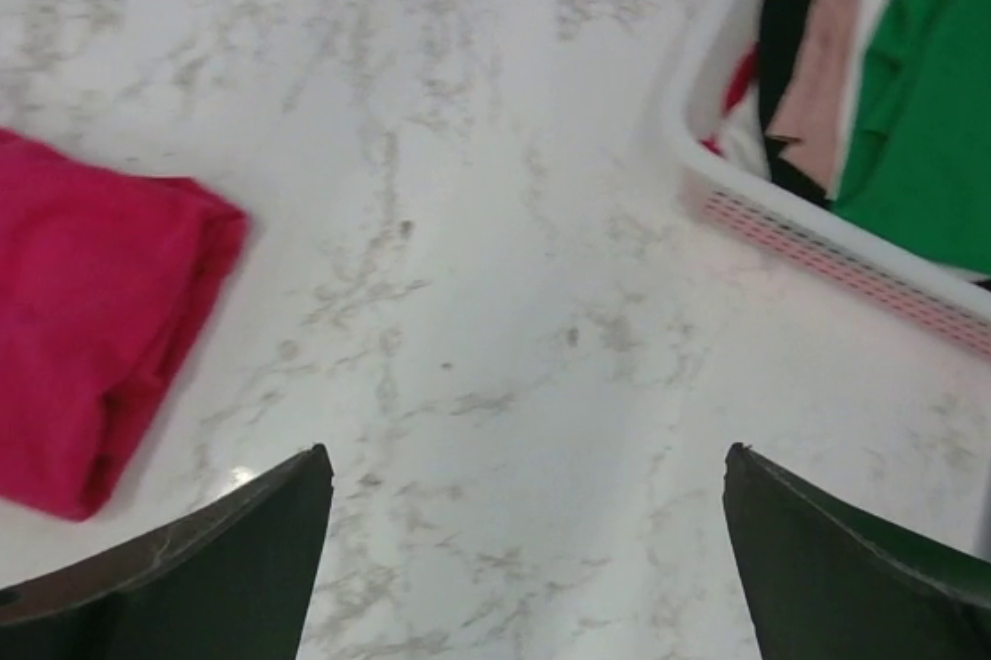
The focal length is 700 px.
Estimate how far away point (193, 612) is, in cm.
9.1
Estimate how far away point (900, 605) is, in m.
0.079
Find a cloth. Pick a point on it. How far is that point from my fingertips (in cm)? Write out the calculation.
Where the fingertips would meet: at (525, 472), depth ~ 14.9 cm
Cloth: at (100, 266), depth ~ 38.9 cm
Forward = object depth - fingertip depth = 38.9 - 14.9 = 24.0 cm
Right of the fingertips ~ -24.3 cm
Down from the fingertips ~ -8.1 cm
Straight-line distance = sqrt(forward**2 + right**2 + down**2) = sqrt(24.0**2 + (-24.3)**2 + (-8.1)**2) = 35.1 cm
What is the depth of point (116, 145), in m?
0.452
